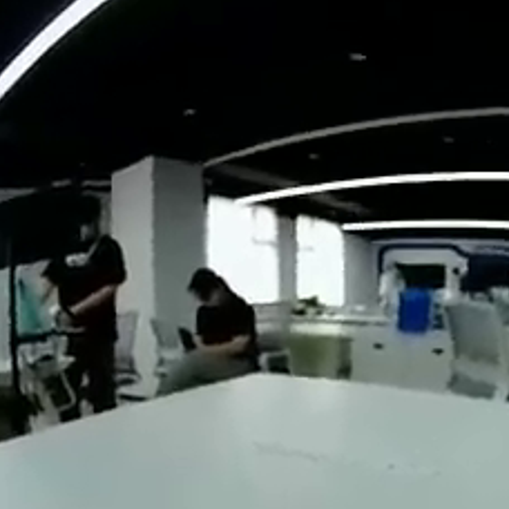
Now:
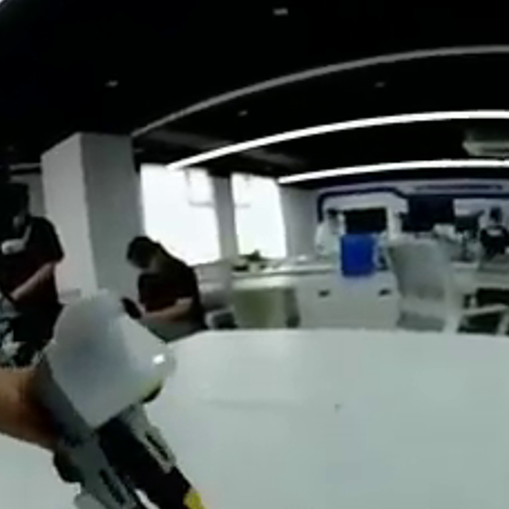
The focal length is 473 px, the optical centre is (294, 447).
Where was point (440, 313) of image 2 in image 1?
[492, 379]
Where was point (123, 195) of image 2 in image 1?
[190, 224]
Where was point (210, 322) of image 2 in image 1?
[264, 363]
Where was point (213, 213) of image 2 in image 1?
[275, 253]
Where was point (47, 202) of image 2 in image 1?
[115, 222]
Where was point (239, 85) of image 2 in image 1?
[313, 128]
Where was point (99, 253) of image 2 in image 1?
[160, 279]
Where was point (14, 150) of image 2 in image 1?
[86, 166]
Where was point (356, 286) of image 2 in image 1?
[410, 342]
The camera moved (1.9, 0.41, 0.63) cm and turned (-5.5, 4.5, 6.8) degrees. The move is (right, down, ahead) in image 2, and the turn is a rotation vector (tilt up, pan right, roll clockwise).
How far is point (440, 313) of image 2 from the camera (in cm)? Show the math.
Same point in image 1: (492, 379)
Lens distortion: too large to triangulate
Depth by eye ≈ 203.0 cm
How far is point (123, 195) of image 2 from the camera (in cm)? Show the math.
Same point in image 1: (190, 224)
Lens distortion: too large to triangulate
Depth by eye ≈ 338.1 cm
